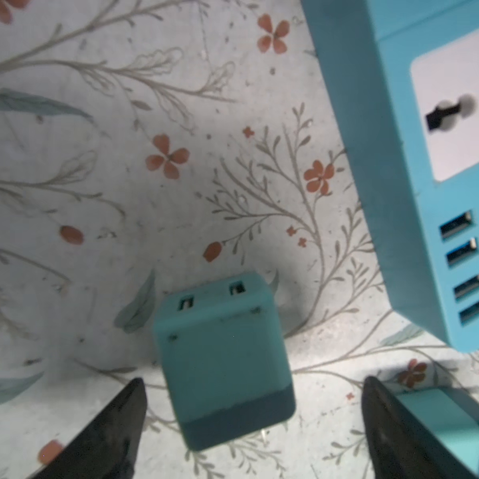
Dragging a cursor across the photo from the left edge to the right edge, which would it pass first, the teal plug or the blue power strip? -> The teal plug.
If a tool sweeps the teal plug leftward in the camera image, does the teal plug get closer to the blue power strip? -> No.
In pixel coordinates where y counts downward from the top row, which of the teal plug or the blue power strip has the smaller y value? -> The blue power strip.
Which of the blue power strip or the teal plug has the larger y coordinate if y increases upward in the image? -> The blue power strip.
